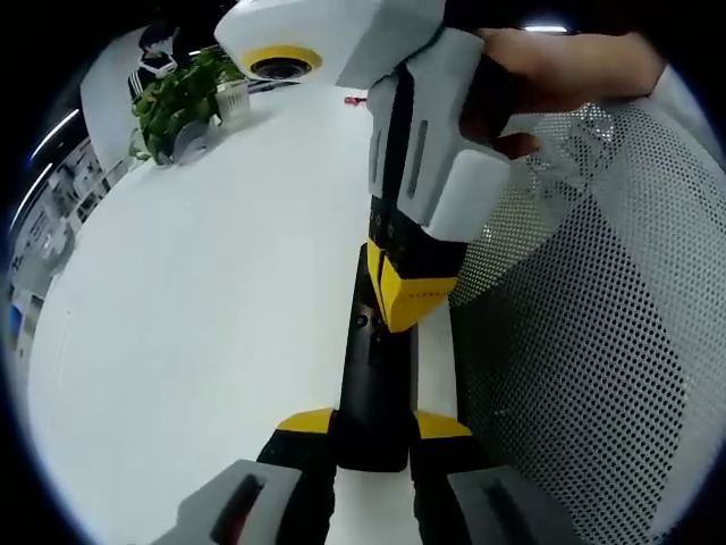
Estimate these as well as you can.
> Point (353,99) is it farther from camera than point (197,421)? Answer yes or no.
Yes
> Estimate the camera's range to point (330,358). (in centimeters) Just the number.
14.5
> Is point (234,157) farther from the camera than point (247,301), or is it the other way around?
point (234,157)
